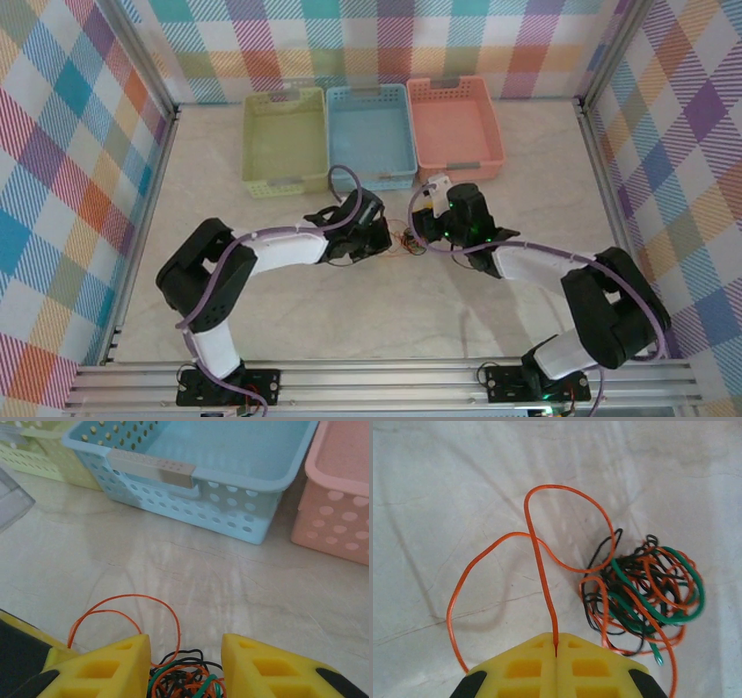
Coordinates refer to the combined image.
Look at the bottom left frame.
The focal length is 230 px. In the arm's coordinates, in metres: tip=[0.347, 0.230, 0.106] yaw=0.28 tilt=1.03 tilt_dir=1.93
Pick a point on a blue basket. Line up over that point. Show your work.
Blue basket: pixel (230, 455)
Spot straight below the gripper: (199, 667)
Error right in the image ≈ 0.051 m
Error up in the image ≈ 0.241 m
Image right, in the arm's axes = (cos(yaw), sin(yaw)) = (cos(0.28), sin(0.28)) = (0.961, 0.276)
Image up, in the arm's axes = (-sin(yaw), cos(yaw)) = (-0.276, 0.961)
Move = error right × image right + error up × image up = 0.051 × (0.961, 0.276) + 0.241 × (-0.276, 0.961) = (-0.018, 0.246) m
New position = tip + move = (0.347, 0.230) + (-0.018, 0.246) = (0.329, 0.476) m
Length of the move = √((-0.018)² + 0.246²) = 0.247 m
Lined up before the move (within 0.02 m)? 0.247 ≥ 0.02, so no
